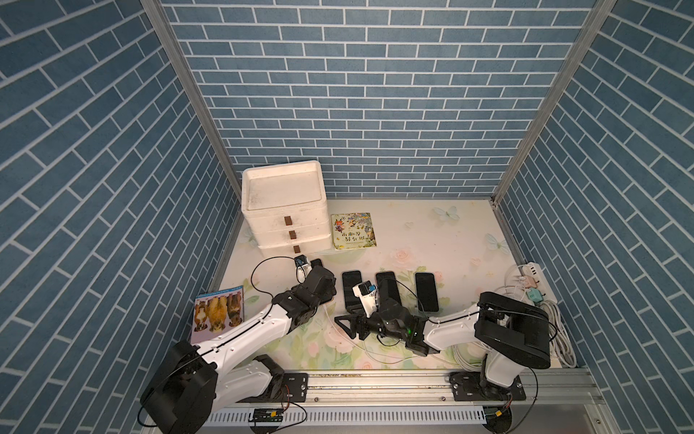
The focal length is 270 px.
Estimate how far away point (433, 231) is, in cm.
113.2
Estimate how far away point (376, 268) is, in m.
1.003
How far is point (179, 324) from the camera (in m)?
0.825
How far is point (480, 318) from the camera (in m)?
0.505
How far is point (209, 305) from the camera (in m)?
0.897
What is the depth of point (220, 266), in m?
1.061
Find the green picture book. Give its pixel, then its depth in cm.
(353, 230), 111.4 cm
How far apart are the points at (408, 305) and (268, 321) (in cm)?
51.4
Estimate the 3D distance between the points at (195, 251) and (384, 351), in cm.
70.5
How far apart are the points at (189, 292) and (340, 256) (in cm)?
52.3
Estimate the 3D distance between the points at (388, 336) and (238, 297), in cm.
54.3
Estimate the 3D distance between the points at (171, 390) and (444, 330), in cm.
50.9
